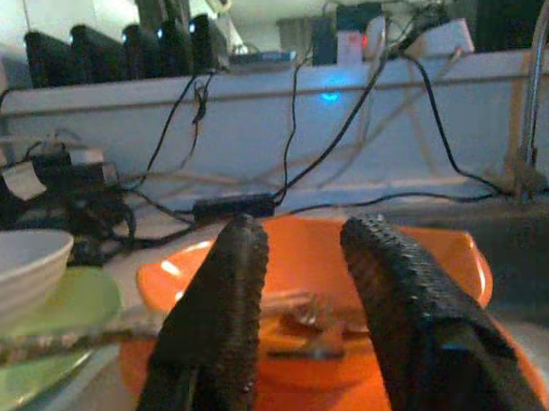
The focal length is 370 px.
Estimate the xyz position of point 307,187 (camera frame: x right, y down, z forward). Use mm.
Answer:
(56, -29, 613)

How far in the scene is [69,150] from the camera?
0.56 metres

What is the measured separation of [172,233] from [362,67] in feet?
1.21

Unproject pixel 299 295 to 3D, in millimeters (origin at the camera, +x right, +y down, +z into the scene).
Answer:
(18, 66, 267)

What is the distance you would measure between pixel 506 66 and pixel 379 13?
20.8cm

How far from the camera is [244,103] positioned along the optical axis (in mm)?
579

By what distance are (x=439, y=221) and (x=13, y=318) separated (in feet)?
1.59

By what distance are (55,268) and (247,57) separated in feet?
1.32

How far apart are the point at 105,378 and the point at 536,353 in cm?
24.9

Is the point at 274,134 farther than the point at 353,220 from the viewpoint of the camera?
Yes

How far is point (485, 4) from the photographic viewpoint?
0.62 meters

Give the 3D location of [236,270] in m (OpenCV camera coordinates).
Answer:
(-0.008, 0.013, 0.073)

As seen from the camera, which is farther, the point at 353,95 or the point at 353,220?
the point at 353,95

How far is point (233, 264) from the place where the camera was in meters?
0.07

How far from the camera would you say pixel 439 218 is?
51.2cm

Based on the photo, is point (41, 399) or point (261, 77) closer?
point (41, 399)

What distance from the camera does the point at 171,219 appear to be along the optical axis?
57.5 cm

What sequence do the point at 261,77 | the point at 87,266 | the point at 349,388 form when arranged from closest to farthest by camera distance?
the point at 349,388
the point at 87,266
the point at 261,77

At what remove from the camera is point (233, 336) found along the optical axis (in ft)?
0.20

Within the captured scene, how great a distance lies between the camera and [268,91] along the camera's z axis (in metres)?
0.56

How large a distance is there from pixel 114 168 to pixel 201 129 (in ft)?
0.50

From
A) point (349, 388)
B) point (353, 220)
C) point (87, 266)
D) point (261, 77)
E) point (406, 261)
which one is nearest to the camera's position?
point (406, 261)

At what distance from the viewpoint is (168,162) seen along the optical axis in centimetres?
61.3
